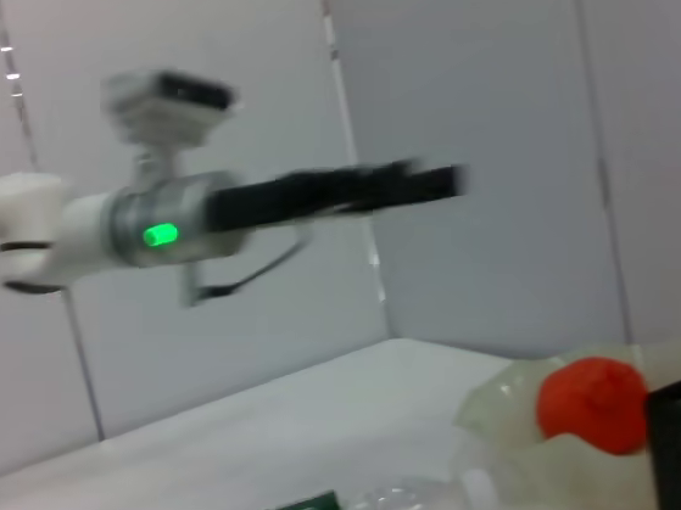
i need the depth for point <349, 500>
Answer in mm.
450 millimeters.
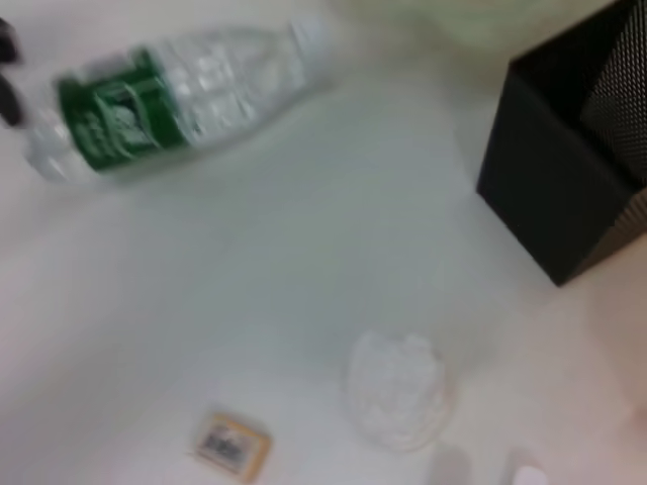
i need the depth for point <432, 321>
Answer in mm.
317 millimeters.
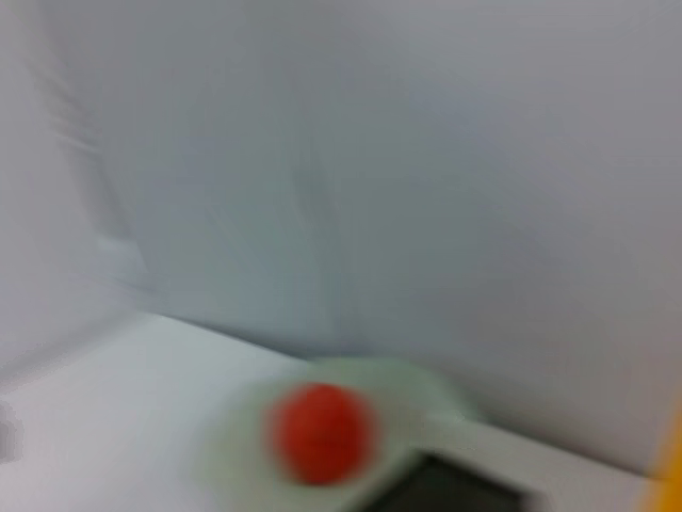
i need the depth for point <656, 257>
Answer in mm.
428 millimeters.
